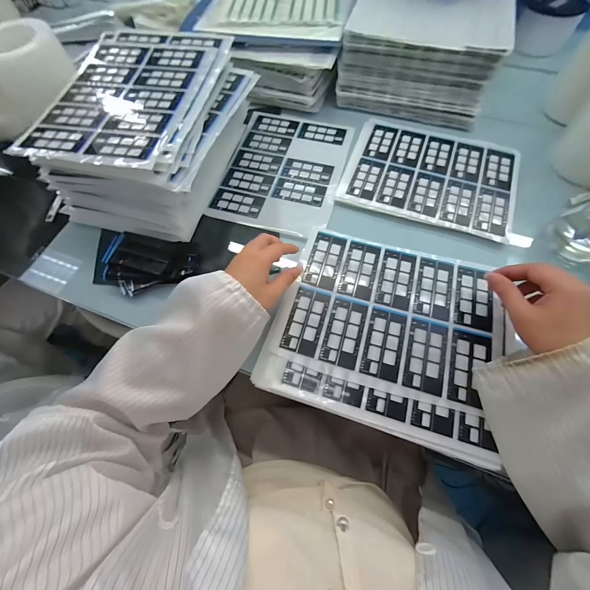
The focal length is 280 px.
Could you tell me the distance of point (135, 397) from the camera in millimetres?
274

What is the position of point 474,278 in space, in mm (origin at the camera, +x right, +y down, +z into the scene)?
(244, -22, 375)

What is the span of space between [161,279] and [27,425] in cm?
20.9

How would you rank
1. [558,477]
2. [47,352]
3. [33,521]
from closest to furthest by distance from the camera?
1. [33,521]
2. [558,477]
3. [47,352]

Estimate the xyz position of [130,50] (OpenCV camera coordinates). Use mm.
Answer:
(-269, -399, 451)

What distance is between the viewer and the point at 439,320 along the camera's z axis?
0.35 m

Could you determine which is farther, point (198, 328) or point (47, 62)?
point (47, 62)

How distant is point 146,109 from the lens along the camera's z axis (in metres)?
0.39

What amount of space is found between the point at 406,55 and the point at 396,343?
1.637ft

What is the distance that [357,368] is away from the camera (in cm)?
33.4

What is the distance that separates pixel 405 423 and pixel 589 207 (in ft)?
1.25

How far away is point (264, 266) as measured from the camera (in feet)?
1.07

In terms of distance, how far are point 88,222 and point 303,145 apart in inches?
15.45

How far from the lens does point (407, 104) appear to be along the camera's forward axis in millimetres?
520

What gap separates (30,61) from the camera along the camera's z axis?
0.41 meters

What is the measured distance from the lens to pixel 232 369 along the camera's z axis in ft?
1.08

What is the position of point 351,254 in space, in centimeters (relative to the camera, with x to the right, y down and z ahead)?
(8.2, -5.9, 39.9)

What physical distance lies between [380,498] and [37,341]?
2.592 feet

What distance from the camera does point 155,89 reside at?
41.2 cm

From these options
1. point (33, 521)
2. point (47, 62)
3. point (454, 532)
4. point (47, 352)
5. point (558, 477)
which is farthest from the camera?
point (47, 352)

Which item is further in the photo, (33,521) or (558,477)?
(558,477)

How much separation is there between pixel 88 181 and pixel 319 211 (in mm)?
344

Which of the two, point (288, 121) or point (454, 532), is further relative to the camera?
point (288, 121)
